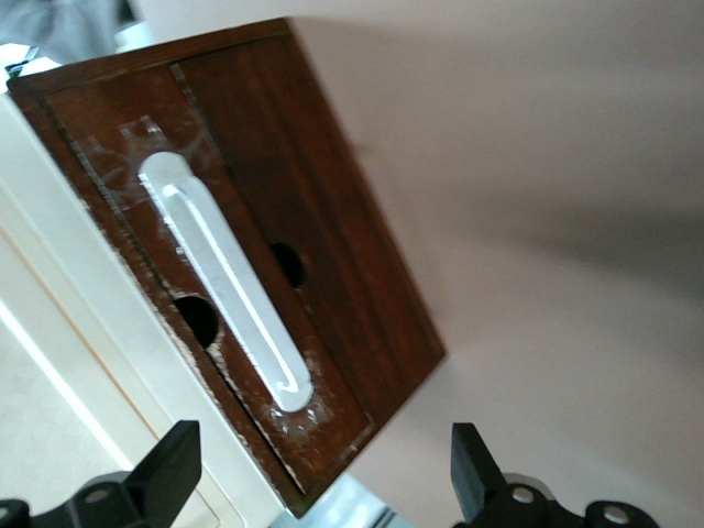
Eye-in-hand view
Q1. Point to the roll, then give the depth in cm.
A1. not in view

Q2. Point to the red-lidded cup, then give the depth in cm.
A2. can't see any red-lidded cup

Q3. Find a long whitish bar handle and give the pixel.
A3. [226, 285]

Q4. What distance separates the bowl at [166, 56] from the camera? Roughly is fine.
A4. no bowl visible

